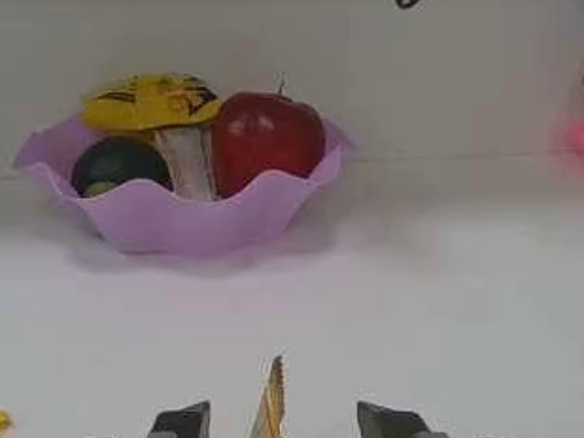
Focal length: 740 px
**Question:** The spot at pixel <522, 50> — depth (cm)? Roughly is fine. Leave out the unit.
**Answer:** 61

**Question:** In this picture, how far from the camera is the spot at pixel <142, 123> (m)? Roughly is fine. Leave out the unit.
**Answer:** 0.49

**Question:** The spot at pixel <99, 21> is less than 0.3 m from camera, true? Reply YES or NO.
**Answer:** NO

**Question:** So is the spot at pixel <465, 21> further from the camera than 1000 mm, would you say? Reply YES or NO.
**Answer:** NO

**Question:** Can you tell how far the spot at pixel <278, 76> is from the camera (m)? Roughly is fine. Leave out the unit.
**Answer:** 0.58

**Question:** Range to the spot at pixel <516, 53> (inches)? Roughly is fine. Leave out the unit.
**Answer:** 24

